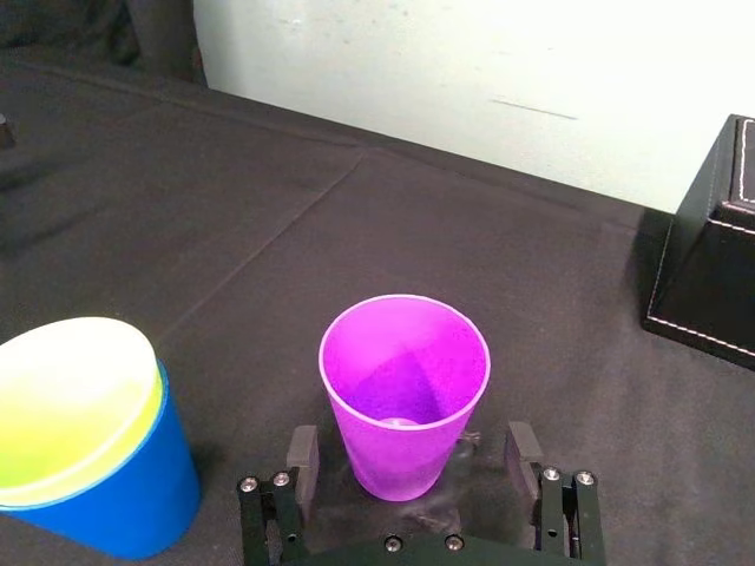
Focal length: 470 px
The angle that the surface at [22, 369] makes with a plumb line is 28°.
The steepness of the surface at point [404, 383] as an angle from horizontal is 83°.
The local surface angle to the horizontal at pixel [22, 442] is 58°.
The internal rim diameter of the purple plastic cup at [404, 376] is 6.0 centimetres.
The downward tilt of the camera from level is 44°.
